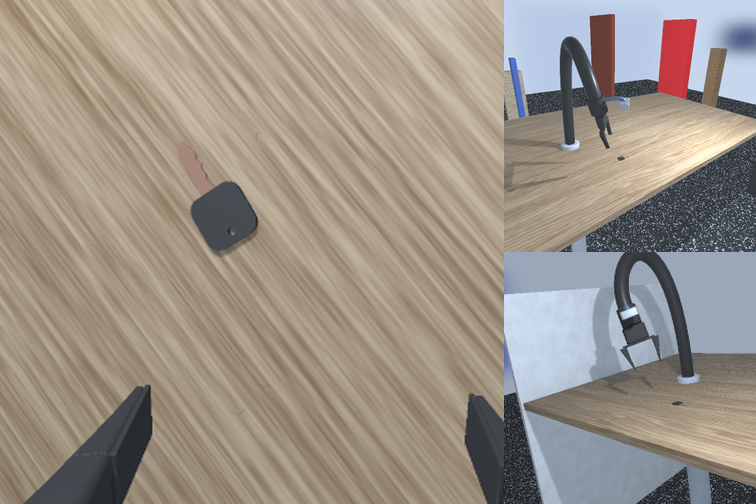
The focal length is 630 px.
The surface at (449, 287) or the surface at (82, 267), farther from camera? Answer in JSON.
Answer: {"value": "surface at (82, 267)"}
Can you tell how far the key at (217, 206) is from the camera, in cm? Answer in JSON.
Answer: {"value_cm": 30.1}
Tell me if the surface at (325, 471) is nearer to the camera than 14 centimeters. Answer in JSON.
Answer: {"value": false}
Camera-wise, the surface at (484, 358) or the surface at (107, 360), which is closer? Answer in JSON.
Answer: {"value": "surface at (484, 358)"}
